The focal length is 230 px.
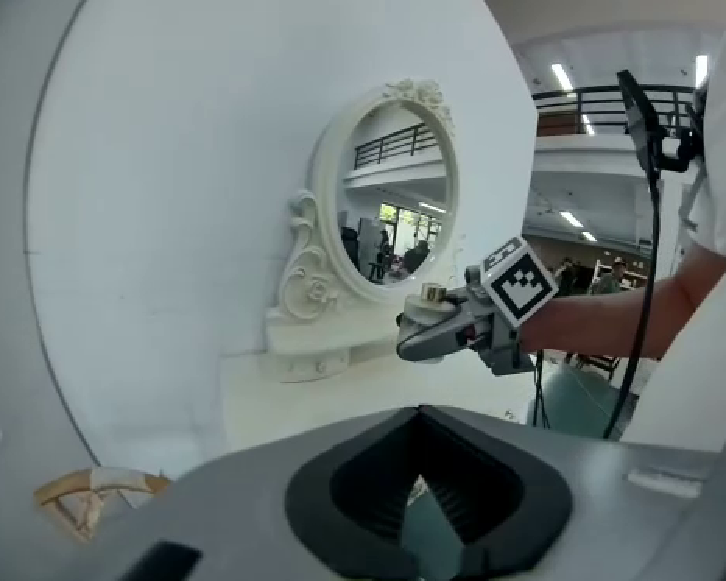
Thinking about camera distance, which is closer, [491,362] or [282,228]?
[491,362]

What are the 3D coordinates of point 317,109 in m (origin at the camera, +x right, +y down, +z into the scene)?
(-0.141, -0.487, 0.558)

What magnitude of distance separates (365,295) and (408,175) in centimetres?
44.1

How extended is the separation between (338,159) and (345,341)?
1.582 feet

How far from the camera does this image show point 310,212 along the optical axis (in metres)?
0.591

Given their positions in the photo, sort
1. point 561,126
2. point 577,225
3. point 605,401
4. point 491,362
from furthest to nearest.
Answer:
point 577,225
point 561,126
point 605,401
point 491,362

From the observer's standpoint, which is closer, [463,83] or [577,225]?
[463,83]

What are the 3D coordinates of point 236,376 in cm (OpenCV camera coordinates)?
(-32.9, 21.3, 56.3)

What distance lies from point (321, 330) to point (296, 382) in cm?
15.1

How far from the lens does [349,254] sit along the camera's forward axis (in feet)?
2.365

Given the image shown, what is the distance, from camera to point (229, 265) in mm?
590

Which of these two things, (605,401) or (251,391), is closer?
(251,391)

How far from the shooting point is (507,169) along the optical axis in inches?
39.22

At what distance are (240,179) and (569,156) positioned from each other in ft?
10.345

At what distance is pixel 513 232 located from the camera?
1182mm

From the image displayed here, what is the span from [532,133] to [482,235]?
84.5 cm

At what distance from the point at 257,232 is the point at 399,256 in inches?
18.57

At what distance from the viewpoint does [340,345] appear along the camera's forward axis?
0.611 metres

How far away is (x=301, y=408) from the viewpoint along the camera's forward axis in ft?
1.622

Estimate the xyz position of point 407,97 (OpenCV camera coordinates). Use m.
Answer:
(0.114, -0.604, 0.607)

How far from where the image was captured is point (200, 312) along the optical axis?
1.910 ft

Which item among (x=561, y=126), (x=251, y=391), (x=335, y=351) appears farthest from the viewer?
(x=561, y=126)

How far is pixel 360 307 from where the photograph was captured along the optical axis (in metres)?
0.750
